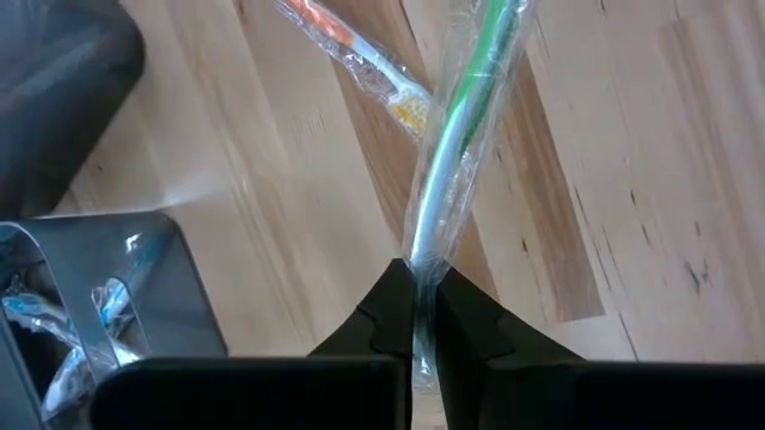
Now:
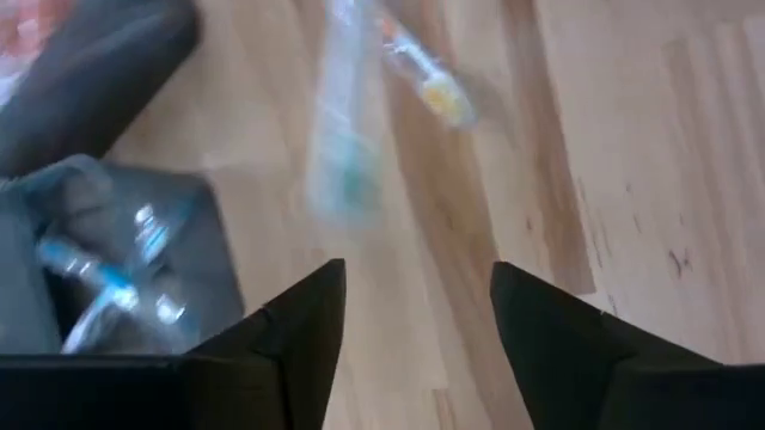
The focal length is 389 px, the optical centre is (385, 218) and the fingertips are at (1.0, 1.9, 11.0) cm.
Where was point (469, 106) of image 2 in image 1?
[443, 115]
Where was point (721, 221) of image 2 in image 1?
[743, 228]
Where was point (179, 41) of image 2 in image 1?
[122, 69]
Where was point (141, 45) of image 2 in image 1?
[78, 80]
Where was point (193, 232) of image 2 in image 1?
[162, 277]
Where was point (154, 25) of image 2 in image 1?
[89, 56]
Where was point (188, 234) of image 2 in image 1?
[156, 281]
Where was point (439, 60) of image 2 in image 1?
[404, 66]
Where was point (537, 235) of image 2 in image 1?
[534, 256]
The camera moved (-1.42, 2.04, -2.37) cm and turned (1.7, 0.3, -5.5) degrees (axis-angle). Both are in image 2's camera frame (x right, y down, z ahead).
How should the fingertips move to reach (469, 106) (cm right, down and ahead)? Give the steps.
Match in image 1: (443, 115)
Lens distortion: small
Without the rotation = (443, 115) rotated by (-1.7, -0.3, 5.5) degrees = (449, 133)
Shift in y = 133 - 106 = 27 px
Pixels from centre = 133 - 218 = -85 px
Depth = (focal length * move down - pixels from centre * move ahead) / shift = (389 * 2.04 - (-85) * (-2.37)) / 27 = (793.56 - 201.45) / 27 = 592.11 / 27 = 21.9 cm
Right of the camera = (x - centre x) * depth / focal length = (469 - 385) * 21.9 / 389 = 4.7 cm
Down from the camera = (y - centre y) * depth / focal length = (106 - 218) * 21.9 / 389 = -6.3 cm
Offset = (right, down, depth) - fingertips = (4.7, -6.3, 21.9) - (1.0, 1.9, 11.0) = (3.7, -8.2, 10.9) cm
Between the fingers? no
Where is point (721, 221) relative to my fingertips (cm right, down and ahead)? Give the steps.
Match in image 1: (743, 228)
Lens distortion: small
Without the rotation = (743, 228) rotated by (-1.7, -0.3, 5.5) degrees = (737, 274)
Shift in y = 274 - 221 = 53 px
Pixels from centre = 274 - 218 = 56 px
Depth = (focal length * move down - pixels from centre * move ahead) / shift = (389 * 2.04 - 56 * (-2.37)) / 53 = (793.56 - (-132.72)) / 53 = 926.28 / 53 = 17.5 cm
Right of the camera ~ 15.4 cm
Down from the camera ~ 0.1 cm
Offset = (right, down, depth) - fingertips = (15.4, 0.1, 17.5) - (1.0, 1.9, 11.0) = (14.4, -1.8, 6.5) cm
Between the fingers? no
